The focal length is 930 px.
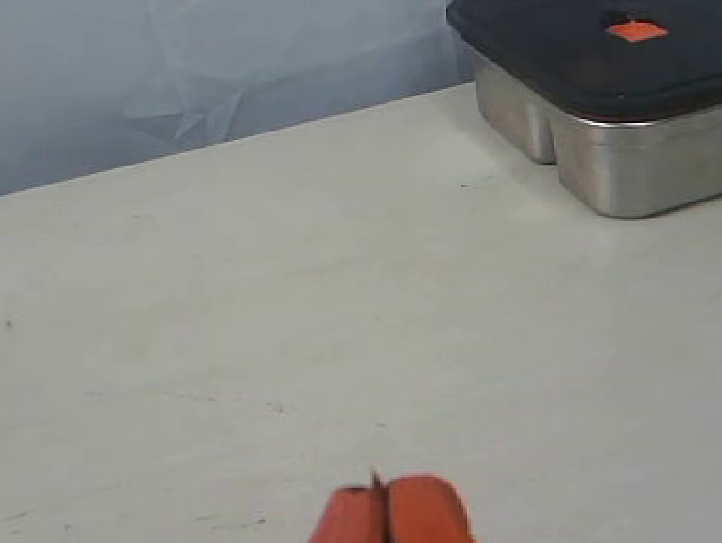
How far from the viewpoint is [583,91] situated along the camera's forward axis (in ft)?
1.58

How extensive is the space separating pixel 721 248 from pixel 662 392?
0.370 feet

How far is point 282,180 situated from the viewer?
23.68 inches

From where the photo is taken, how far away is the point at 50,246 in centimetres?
57.5

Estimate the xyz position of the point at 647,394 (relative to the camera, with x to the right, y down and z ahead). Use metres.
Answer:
(0.119, 0.051, 0.383)

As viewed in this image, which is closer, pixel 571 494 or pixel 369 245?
pixel 571 494

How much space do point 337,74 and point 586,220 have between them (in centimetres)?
28.0

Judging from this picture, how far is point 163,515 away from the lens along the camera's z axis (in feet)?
1.21

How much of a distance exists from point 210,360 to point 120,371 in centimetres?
4.5

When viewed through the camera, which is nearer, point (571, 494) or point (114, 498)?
point (571, 494)

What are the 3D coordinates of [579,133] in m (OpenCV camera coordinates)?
(0.113, -0.072, 0.484)

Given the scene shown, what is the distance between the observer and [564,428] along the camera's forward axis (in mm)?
374

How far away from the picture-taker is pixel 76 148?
70.1 cm

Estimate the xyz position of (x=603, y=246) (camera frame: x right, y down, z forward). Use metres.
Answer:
(0.125, -0.013, 0.478)

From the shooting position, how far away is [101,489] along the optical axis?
15.29 inches

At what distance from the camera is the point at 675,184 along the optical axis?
0.48 metres

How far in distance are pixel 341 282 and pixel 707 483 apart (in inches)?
8.58

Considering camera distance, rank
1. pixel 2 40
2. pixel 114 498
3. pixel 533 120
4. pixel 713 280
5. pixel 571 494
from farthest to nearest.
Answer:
pixel 2 40
pixel 533 120
pixel 713 280
pixel 114 498
pixel 571 494

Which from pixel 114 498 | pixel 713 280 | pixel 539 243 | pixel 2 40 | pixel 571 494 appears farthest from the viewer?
pixel 2 40

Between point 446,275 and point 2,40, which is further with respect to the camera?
point 2,40

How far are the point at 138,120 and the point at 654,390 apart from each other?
45.7cm

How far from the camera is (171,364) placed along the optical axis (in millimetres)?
454

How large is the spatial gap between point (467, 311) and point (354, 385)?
0.07 metres
